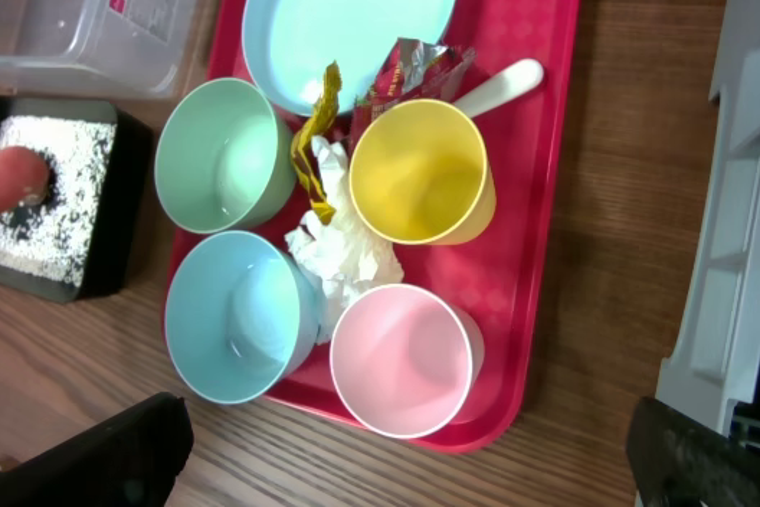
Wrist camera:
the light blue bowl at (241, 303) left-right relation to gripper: left
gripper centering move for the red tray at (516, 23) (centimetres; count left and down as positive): (-8, -8)
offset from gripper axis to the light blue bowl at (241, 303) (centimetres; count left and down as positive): (13, 13)
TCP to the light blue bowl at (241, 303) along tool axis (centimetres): 25
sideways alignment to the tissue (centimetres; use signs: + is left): 4
